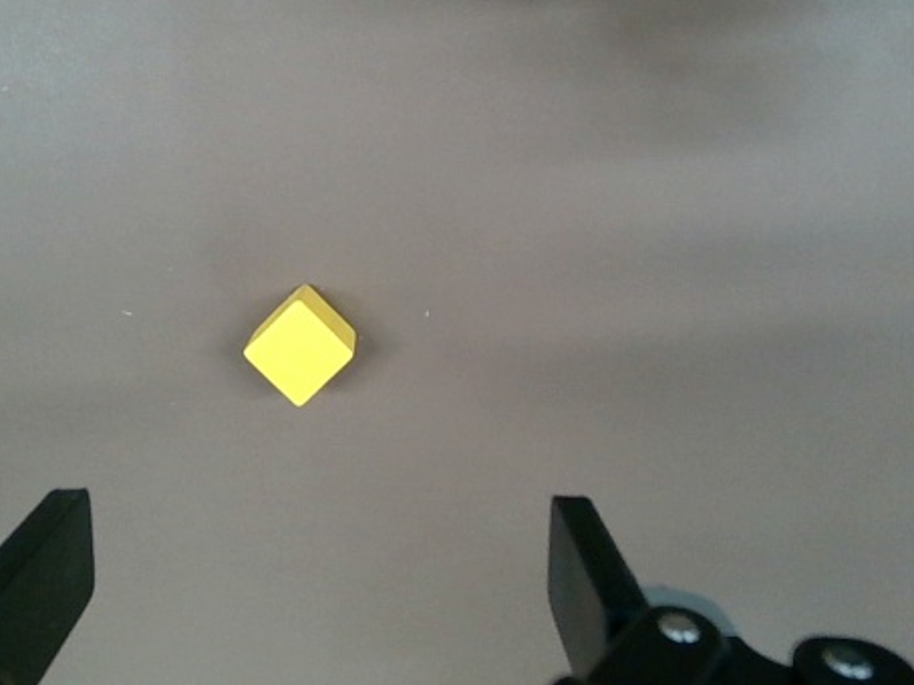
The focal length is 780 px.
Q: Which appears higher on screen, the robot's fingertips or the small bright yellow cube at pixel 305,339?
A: the small bright yellow cube at pixel 305,339
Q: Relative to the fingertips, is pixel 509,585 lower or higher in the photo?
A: lower
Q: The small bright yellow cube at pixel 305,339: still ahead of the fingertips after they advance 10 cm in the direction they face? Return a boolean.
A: true
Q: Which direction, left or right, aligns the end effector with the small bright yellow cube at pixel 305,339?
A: left
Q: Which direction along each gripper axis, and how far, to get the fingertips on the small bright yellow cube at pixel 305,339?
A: left: 3.1 cm / down: 3.9 cm / forward: 29.8 cm
